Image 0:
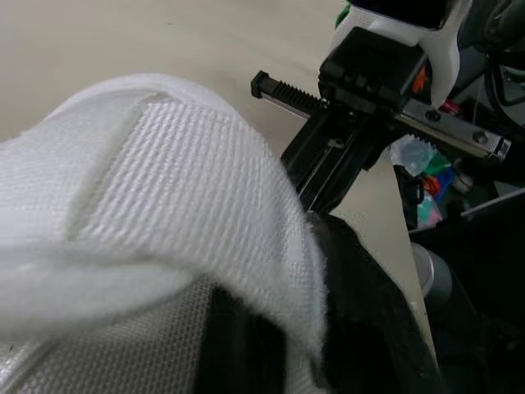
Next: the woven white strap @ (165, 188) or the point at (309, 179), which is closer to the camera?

woven white strap @ (165, 188)

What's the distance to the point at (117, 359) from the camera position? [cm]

6.7

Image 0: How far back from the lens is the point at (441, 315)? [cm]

33.8

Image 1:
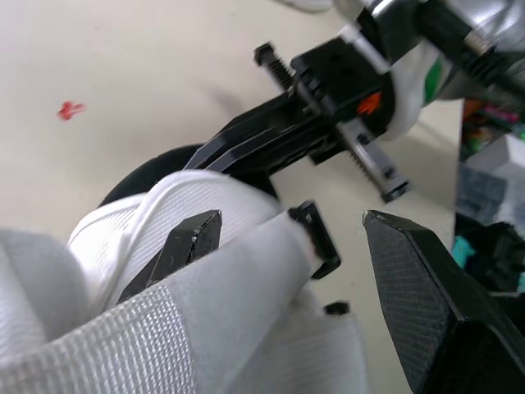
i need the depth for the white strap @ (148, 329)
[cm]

5.6

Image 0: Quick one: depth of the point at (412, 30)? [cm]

11.9

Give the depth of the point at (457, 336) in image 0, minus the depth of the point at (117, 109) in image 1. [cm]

11.5

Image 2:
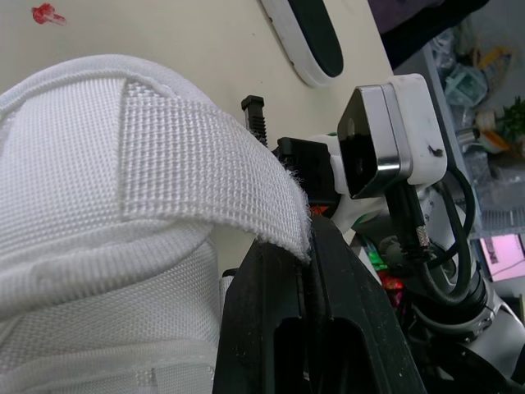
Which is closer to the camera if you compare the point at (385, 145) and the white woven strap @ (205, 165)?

white woven strap @ (205, 165)

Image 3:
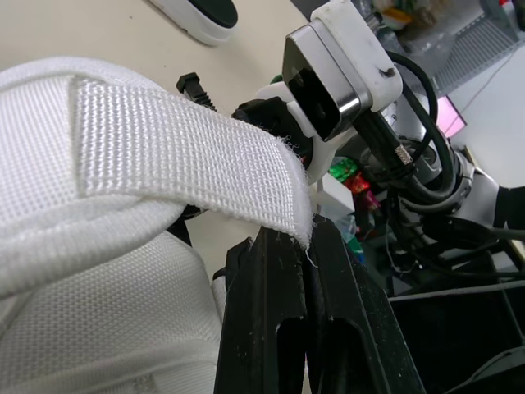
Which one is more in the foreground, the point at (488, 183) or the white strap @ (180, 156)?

white strap @ (180, 156)

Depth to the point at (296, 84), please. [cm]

13.6

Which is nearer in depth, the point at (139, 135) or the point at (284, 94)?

point at (139, 135)

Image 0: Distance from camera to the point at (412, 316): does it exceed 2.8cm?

yes

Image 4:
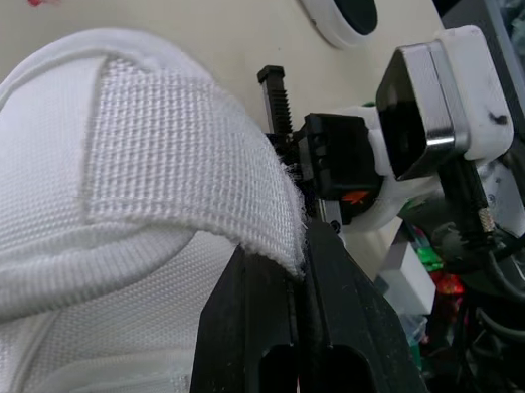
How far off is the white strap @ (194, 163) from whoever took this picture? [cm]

6.3

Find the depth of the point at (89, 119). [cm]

6.7

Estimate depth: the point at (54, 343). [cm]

9.9

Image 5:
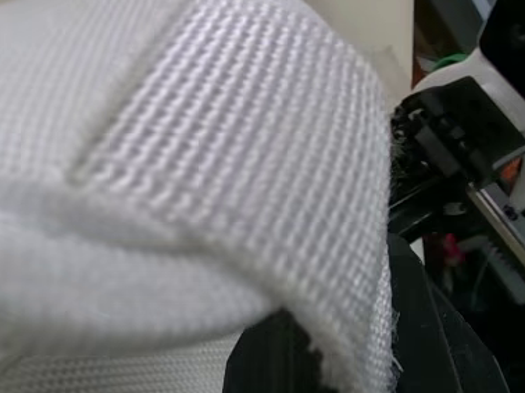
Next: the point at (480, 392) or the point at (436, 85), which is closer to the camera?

point at (480, 392)

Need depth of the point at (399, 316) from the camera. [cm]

6.6

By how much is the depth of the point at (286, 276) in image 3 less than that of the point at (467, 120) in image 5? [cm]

10.5

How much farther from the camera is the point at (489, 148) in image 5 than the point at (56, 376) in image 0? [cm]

9.9

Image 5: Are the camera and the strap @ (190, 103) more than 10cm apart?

no

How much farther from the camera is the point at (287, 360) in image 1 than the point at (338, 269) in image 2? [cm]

2.2

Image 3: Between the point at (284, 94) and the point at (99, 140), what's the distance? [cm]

12.2

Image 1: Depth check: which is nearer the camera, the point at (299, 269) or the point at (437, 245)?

point at (437, 245)

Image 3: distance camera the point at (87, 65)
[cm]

7.1

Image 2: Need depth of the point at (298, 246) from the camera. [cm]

7.0

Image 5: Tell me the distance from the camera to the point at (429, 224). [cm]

18.2

